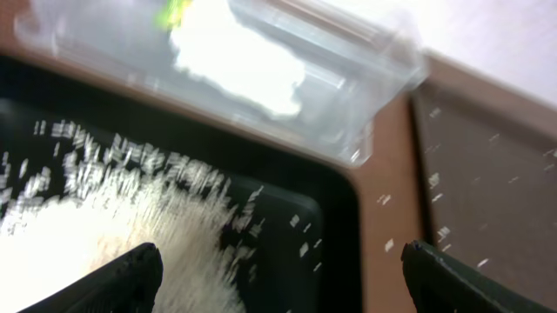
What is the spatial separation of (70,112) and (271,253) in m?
0.172

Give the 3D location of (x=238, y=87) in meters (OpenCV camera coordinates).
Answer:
(-0.038, -0.065, 0.262)

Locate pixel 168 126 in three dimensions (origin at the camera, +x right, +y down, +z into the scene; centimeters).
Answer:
(-7.8, -2.2, 19.8)

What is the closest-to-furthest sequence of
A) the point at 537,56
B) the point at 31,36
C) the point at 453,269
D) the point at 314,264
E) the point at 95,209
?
the point at 453,269, the point at 95,209, the point at 314,264, the point at 31,36, the point at 537,56

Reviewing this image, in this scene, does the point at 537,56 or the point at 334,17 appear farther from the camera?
the point at 537,56

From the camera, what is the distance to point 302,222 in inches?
8.40

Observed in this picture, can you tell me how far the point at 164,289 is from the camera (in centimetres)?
15.7

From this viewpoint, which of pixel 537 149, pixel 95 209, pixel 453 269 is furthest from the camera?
pixel 537 149

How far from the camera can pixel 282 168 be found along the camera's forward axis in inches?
8.23

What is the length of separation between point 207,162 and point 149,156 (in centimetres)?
4.2

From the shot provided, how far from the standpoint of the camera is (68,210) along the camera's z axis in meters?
0.166

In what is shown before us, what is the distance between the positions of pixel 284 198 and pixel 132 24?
244 millimetres

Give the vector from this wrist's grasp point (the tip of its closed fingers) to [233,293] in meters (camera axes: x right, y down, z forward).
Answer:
(-0.026, 0.047, 0.072)

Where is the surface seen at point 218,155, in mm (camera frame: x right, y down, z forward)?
(-45, -2, 208)

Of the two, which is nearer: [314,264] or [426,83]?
[314,264]

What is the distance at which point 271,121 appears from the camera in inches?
10.49

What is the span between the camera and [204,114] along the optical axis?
250 mm

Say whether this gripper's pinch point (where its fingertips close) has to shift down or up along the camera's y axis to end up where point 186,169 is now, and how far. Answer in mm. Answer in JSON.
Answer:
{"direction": "up", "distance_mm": 24}

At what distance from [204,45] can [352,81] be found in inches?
7.47

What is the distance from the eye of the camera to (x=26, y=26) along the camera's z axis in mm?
244

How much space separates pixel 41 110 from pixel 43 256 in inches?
4.22

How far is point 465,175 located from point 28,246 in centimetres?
38.3

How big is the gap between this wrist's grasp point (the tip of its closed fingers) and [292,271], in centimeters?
10.2

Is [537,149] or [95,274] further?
[537,149]

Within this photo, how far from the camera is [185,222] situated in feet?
0.604

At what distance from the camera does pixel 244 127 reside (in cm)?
25.5

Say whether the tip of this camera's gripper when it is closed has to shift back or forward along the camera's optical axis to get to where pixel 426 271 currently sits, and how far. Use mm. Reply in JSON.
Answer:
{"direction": "back", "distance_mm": 19}
